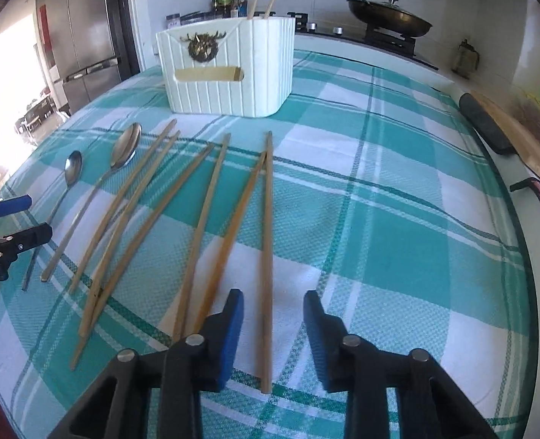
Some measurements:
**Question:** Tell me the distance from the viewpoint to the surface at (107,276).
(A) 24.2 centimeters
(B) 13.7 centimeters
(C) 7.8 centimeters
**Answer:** (B) 13.7 centimeters

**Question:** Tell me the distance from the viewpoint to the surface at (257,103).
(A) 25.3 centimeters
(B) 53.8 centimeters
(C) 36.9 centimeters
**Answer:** (A) 25.3 centimeters

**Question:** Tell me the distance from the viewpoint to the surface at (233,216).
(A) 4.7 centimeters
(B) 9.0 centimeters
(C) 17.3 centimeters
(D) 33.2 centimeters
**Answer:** (C) 17.3 centimeters

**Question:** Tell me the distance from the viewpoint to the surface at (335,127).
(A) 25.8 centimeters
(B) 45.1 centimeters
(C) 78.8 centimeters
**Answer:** (A) 25.8 centimeters

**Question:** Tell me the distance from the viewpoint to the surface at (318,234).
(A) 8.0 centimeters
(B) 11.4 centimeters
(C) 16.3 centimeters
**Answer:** (C) 16.3 centimeters

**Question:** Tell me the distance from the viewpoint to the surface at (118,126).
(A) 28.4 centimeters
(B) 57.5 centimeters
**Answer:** (A) 28.4 centimeters

